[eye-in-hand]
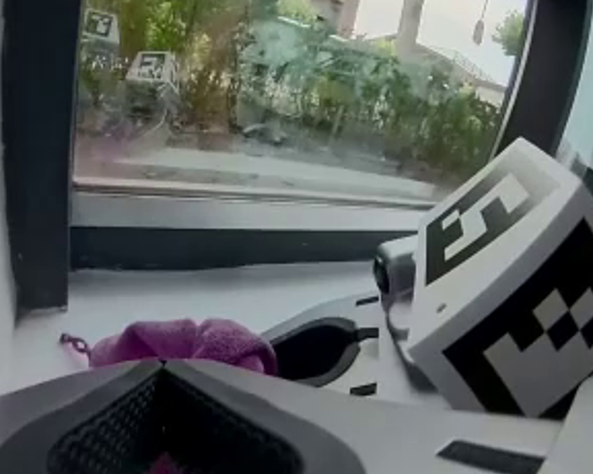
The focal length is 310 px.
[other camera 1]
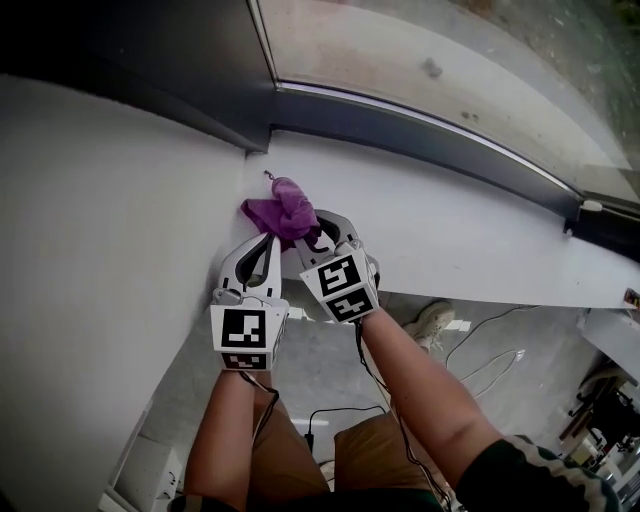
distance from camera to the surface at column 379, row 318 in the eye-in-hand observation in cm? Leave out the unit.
17.0
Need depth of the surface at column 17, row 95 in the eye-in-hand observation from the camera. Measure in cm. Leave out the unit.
11.1
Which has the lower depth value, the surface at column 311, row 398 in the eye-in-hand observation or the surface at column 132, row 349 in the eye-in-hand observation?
surface at column 311, row 398 in the eye-in-hand observation
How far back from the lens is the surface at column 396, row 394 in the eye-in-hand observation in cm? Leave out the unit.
12.1
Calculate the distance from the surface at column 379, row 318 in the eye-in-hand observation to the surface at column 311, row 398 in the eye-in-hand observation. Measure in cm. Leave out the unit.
8.9
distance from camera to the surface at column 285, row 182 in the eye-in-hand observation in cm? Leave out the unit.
44.7
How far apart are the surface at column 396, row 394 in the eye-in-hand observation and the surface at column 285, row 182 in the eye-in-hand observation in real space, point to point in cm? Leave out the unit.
35.7
